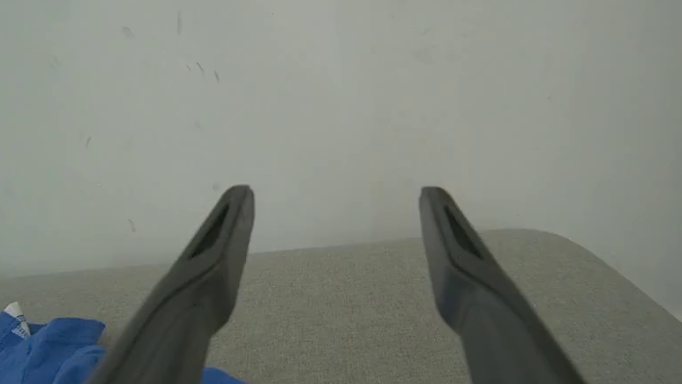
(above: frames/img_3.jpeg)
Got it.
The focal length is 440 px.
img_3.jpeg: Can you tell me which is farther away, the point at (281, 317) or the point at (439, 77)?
point at (439, 77)
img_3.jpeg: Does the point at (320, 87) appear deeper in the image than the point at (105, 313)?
yes
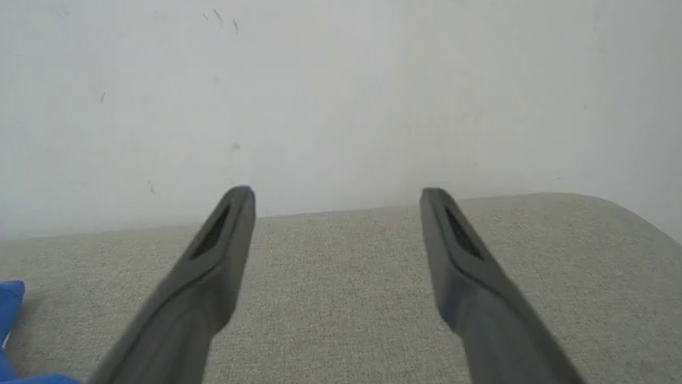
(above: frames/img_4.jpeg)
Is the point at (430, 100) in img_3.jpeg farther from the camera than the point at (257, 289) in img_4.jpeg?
yes
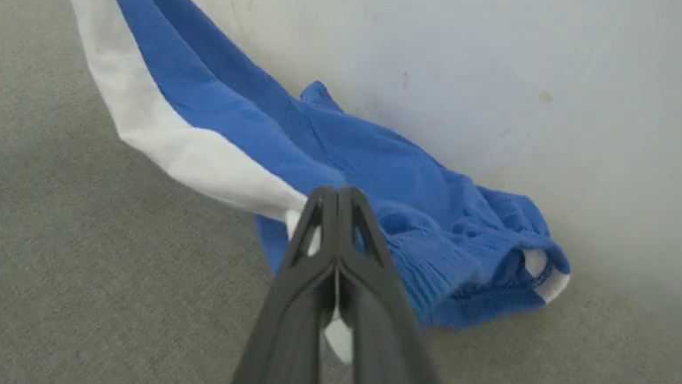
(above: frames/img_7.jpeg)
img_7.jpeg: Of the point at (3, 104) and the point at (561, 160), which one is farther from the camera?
point at (3, 104)
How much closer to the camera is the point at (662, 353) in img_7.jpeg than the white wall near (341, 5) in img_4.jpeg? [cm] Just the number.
20.2
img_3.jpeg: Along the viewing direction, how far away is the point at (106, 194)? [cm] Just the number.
56.3
